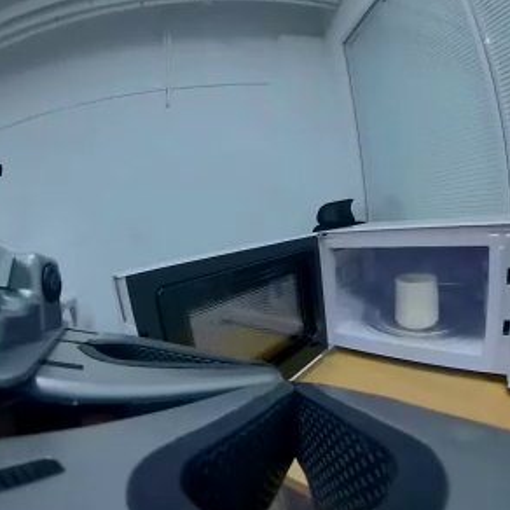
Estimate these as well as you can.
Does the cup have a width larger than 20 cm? nope
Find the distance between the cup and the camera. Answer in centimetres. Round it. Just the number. 48
